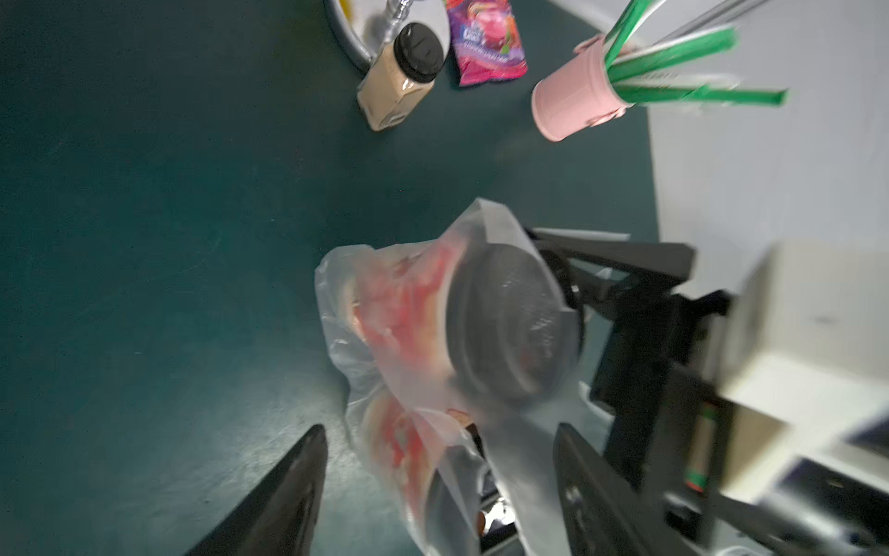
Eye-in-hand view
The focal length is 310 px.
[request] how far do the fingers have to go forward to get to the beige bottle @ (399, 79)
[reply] About 24.9cm.
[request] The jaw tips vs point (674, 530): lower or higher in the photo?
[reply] In the photo, the jaw tips appear higher than point (674, 530).
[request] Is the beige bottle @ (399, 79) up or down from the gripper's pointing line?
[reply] Move up.
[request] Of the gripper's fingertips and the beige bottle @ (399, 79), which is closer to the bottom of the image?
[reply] The gripper's fingertips are nearer the bottom of the image than the beige bottle @ (399, 79).
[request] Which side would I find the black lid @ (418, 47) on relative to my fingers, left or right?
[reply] For the black lid @ (418, 47), it's left.
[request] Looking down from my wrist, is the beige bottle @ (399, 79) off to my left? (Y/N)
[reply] Y
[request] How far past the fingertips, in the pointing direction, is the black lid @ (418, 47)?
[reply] The black lid @ (418, 47): 24.4cm.
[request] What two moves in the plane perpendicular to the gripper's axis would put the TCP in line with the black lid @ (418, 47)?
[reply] You'd move 1.8cm to the left and 12.6cm up.
